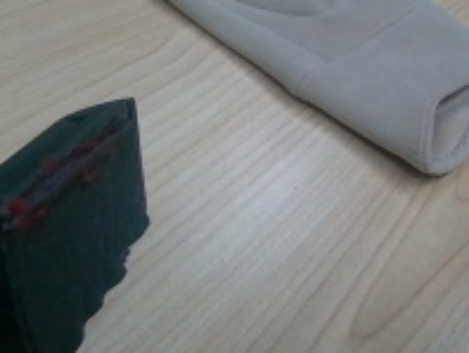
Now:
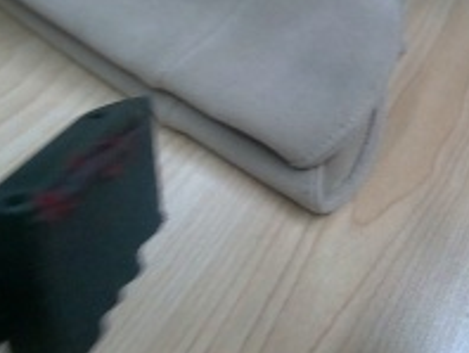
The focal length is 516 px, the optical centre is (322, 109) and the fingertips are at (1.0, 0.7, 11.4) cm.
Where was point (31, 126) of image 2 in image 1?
[186, 91]
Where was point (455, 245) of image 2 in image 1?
out of view
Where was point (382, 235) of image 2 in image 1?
out of view
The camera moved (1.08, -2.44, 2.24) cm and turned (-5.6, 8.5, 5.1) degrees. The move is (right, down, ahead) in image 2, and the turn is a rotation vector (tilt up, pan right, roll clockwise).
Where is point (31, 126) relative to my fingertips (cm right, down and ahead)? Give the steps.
Match in image 1: (186, 91)
Lens distortion: small
Corrected for the turn = (186, 91) rotated by (5.6, -8.5, -5.1) degrees = (95, 54)
Shift in y = 54 - 126 = -72 px
Pixels from centre = 54 - 109 = -55 px
Depth = (focal length · move down - pixels from centre · move ahead) / shift = (516 · (-2.44) - (-55) · 2.24) / (-72) = (-1259.04 - (-123.2)) / (-72) = -1135.84 / (-72) = 15.8 cm
Right of the camera = (x - centre x) · depth / focal length = (31 - 322) · 15.8 / 516 = -8.9 cm
Down from the camera = (y - centre y) · depth / focal length = (126 - 109) · 15.8 / 516 = 0.5 cm
Offset = (right, down, depth) - fingertips = (-8.9, 0.5, 15.8) - (1.0, 0.7, 11.4) = (-9.9, -0.2, 4.4) cm
Would closing now pinch that exact spot? no
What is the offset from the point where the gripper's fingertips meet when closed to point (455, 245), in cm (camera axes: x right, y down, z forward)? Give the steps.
Match in image 1: out of view, so can't triangulate
Depth by eye ≈ 15.4 cm
Right of the camera = (x - centre x) · depth / focal length = (455 - 322) · 15.4 / 516 = 4.0 cm
Down from the camera = (y - centre y) · depth / focal length = (245 - 109) · 15.4 / 516 = 4.1 cm
Offset = (right, down, depth) - fingertips = (4.0, 4.1, 15.4) - (1.0, 0.7, 11.4) = (3.0, 3.4, 4.0) cm
Would closing now pinch that exact spot? no
